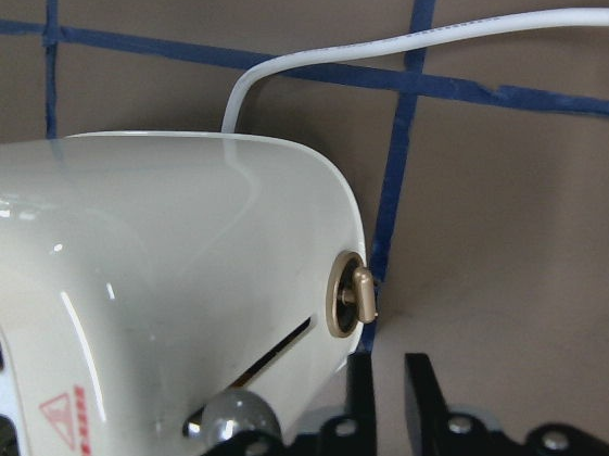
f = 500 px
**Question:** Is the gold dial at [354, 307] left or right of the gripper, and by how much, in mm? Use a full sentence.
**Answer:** The lateral offset of the gold dial at [354, 307] from the gripper fingertips is 10 millimetres to the left.

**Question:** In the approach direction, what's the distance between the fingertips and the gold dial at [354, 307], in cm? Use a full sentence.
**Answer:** The approach depth from the fingertips to the gold dial at [354, 307] is about 6.9 centimetres.

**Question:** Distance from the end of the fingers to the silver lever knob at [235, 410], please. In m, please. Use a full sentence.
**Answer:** The silver lever knob at [235, 410] lies roughly 0.051 metres from the fingertips.

